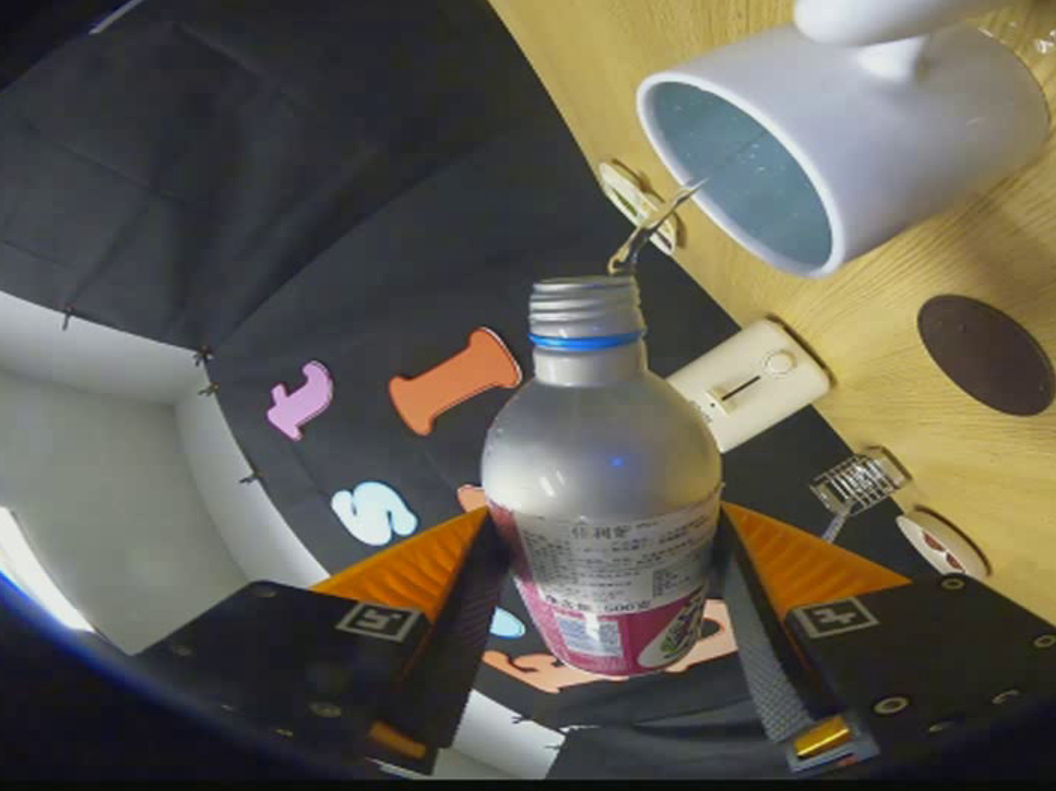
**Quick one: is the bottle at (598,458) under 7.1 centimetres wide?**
yes

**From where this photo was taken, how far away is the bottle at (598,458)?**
~10.1 centimetres

